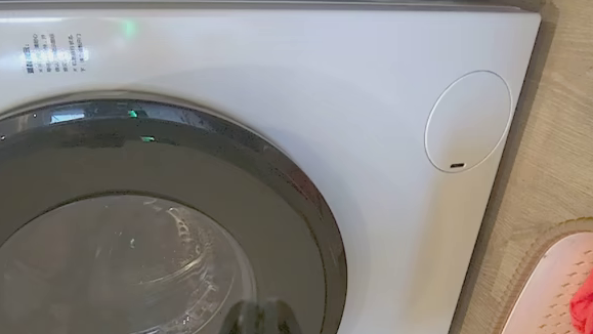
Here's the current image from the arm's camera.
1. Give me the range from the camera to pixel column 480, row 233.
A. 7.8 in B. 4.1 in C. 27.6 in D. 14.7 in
C. 27.6 in
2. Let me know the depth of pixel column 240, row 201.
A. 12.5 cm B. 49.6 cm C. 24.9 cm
B. 49.6 cm
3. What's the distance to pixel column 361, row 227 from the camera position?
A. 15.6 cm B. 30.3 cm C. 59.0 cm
C. 59.0 cm
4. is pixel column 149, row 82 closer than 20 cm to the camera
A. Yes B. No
B. No
